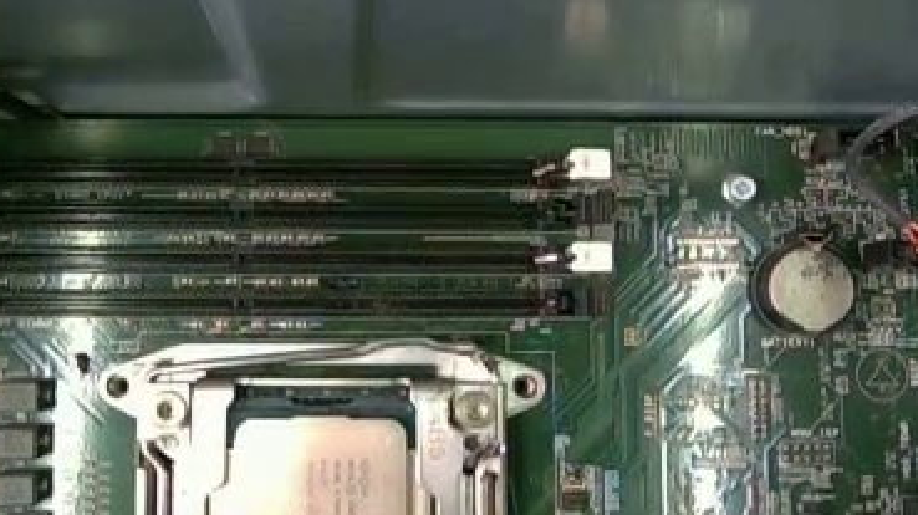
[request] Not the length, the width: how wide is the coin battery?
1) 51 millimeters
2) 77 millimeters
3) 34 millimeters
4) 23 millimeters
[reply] 4)
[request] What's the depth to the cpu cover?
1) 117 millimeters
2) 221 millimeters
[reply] 2)
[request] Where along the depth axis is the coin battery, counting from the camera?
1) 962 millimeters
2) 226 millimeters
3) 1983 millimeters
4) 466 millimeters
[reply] 2)
